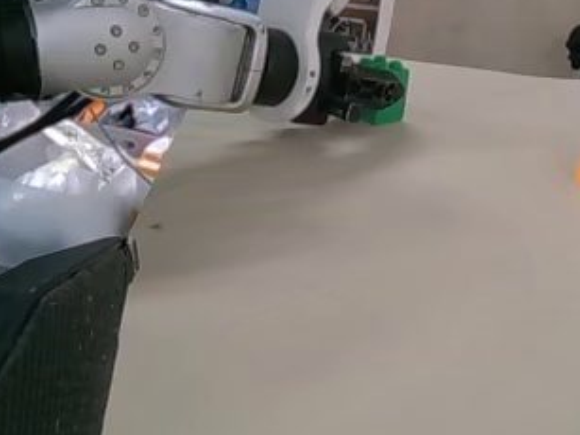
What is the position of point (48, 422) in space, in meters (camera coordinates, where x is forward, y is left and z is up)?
(0.076, 0.023, -0.020)

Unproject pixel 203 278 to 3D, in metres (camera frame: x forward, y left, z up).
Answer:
(0.324, 0.036, -0.026)

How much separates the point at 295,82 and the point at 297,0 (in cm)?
4.8

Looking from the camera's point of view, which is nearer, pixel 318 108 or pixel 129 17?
pixel 129 17

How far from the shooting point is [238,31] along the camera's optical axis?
0.41 metres

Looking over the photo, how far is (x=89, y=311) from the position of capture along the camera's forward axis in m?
0.09

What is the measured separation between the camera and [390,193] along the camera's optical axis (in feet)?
1.39

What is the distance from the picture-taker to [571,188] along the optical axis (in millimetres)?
458

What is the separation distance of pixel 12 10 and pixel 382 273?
20.8cm

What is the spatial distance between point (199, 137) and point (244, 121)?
46mm

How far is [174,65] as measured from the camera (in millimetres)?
395

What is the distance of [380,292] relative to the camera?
0.33 metres

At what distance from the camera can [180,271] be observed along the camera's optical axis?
0.33 metres

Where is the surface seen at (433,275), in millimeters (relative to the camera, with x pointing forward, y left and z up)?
(345, -68, -27)

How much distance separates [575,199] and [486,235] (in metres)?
0.09

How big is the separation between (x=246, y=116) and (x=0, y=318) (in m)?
0.45

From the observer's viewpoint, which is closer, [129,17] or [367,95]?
[129,17]

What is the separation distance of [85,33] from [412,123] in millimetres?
257

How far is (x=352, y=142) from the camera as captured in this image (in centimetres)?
49.0

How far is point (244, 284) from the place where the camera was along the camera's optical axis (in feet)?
1.06
